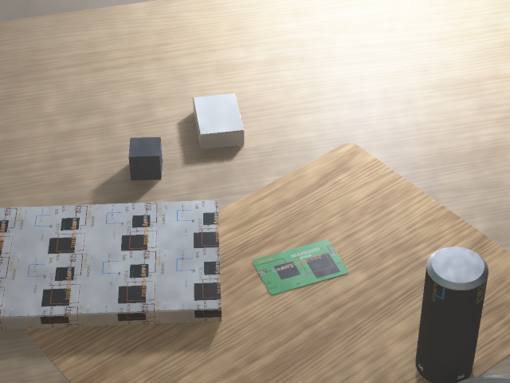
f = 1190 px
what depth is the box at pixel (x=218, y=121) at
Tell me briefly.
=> 137 centimeters or so.
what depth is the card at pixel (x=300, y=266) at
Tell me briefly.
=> 121 centimeters or so.
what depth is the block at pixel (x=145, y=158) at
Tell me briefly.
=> 130 centimeters or so.
